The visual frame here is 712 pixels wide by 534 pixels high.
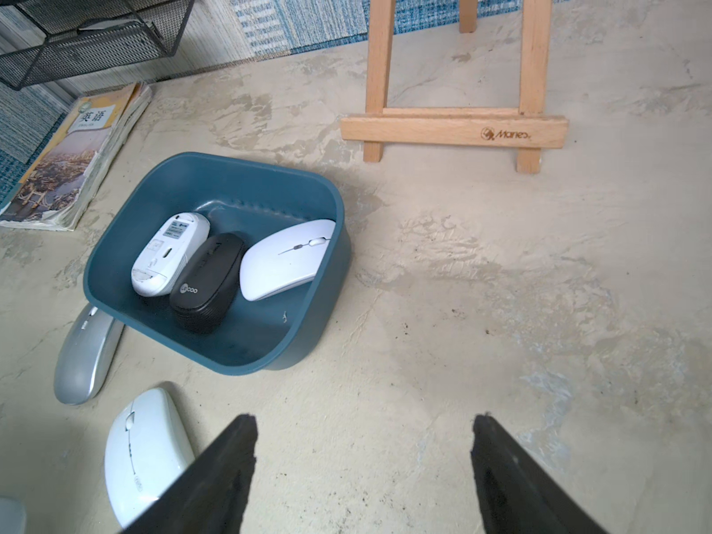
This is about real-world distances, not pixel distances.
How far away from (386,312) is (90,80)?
2.503 ft

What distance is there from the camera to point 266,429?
254mm

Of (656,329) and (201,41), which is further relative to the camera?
(201,41)

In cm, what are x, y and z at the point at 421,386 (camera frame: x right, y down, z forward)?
(5.1, 8.7, 23.4)

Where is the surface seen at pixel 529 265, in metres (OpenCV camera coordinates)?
(0.145, -0.001, 0.247)

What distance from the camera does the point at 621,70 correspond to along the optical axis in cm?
29.7

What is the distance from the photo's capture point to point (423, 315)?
0.836 feet

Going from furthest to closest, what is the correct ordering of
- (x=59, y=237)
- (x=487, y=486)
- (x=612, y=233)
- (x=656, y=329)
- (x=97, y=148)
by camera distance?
(x=97, y=148)
(x=59, y=237)
(x=612, y=233)
(x=656, y=329)
(x=487, y=486)

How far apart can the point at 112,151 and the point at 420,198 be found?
49.3 cm

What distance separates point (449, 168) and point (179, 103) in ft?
1.52

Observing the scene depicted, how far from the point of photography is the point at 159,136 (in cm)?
48.1

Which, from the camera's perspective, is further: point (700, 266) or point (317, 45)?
point (317, 45)

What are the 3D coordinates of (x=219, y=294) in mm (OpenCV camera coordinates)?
(-130, 24, 292)

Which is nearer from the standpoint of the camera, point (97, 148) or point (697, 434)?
point (697, 434)

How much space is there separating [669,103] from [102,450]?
0.61 meters

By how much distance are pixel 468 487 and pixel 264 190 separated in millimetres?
295

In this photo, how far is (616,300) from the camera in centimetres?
21.9

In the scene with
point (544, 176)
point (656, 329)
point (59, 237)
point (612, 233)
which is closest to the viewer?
point (656, 329)

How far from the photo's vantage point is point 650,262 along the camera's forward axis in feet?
0.73

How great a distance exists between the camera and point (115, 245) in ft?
1.03

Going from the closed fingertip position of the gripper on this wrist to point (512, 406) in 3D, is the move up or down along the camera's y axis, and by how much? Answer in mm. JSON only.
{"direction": "down", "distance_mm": 43}

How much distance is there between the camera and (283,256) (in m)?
0.28

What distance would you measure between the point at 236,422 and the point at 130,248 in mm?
320

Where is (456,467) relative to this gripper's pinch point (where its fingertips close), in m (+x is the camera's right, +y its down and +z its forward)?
(0.067, 0.080, 0.112)

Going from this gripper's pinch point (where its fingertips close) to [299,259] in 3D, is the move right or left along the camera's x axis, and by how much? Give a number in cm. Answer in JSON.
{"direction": "left", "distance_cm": 5.5}

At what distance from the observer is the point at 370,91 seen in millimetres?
287

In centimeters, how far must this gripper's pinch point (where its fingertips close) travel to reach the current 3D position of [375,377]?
15.5
